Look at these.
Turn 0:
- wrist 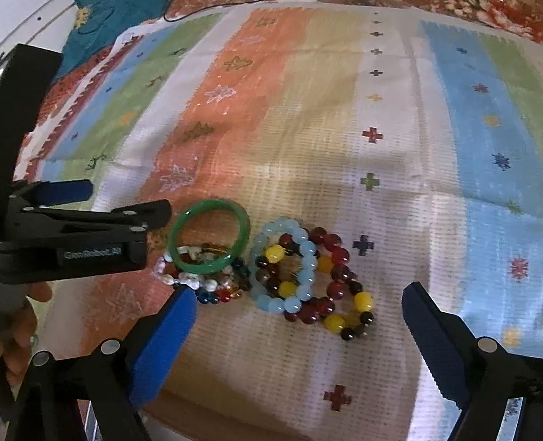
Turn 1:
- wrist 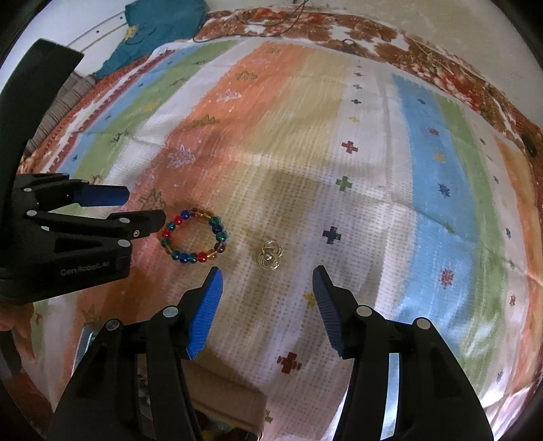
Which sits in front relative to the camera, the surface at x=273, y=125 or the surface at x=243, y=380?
The surface at x=243, y=380.
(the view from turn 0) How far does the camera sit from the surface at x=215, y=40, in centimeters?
~40.8 centimetres.
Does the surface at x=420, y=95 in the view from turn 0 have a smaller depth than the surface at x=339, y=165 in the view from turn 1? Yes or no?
No.
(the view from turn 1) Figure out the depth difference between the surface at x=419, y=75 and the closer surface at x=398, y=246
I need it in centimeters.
~17.4 centimetres.
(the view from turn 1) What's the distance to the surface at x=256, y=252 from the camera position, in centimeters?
~17.8 centimetres.
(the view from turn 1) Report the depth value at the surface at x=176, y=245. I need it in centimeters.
~18.5 centimetres.
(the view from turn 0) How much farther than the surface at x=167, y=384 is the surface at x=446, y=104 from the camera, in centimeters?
~6.5 centimetres.
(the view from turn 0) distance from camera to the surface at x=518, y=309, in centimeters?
~15.2 centimetres.
